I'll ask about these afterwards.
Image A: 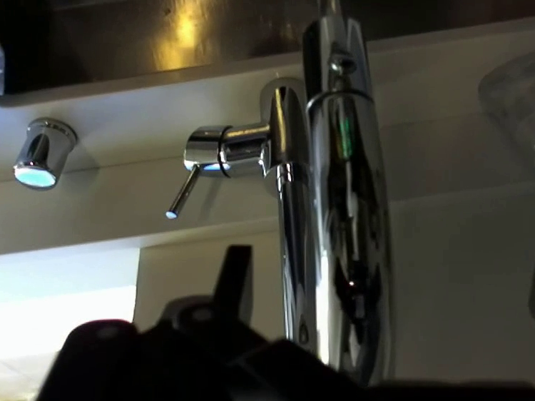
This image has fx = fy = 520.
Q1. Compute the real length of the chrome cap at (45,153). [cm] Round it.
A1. 7

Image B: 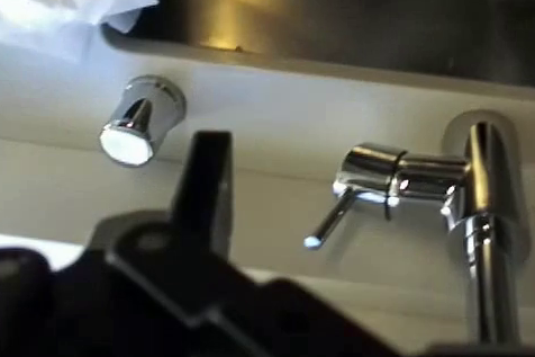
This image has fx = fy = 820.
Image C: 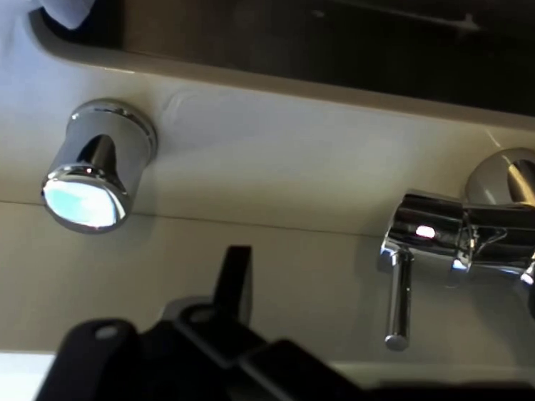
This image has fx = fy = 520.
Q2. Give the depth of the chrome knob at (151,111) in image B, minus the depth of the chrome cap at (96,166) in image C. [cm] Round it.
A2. 35

